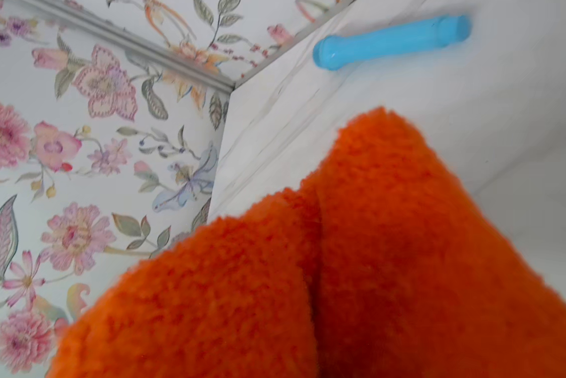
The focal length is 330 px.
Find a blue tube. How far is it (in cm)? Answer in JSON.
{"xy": [428, 35], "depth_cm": 36.4}
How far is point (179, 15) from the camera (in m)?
0.741
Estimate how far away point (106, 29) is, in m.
0.807
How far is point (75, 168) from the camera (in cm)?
78.2
